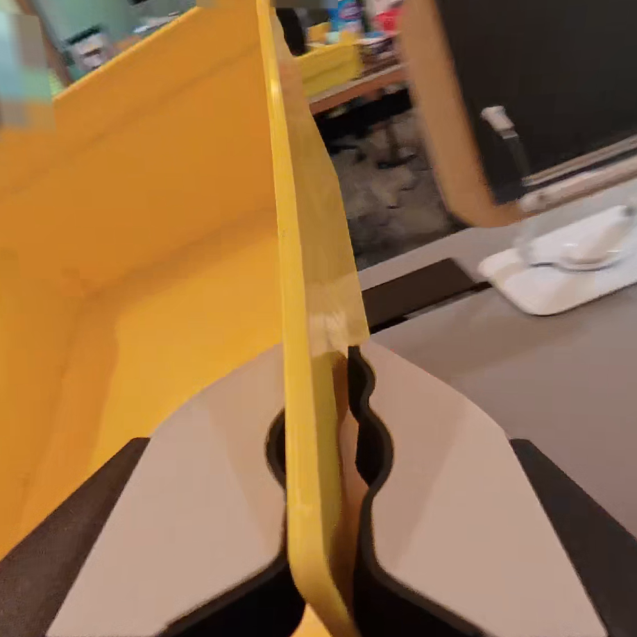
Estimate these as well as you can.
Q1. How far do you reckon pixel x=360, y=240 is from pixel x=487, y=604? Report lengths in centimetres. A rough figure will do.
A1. 275

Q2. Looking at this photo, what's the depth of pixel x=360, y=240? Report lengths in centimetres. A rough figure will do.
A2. 278

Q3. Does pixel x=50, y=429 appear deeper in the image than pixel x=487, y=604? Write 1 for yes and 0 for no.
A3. 1

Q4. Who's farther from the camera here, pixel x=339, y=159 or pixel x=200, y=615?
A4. pixel x=339, y=159

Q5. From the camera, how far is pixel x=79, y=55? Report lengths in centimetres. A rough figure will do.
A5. 258

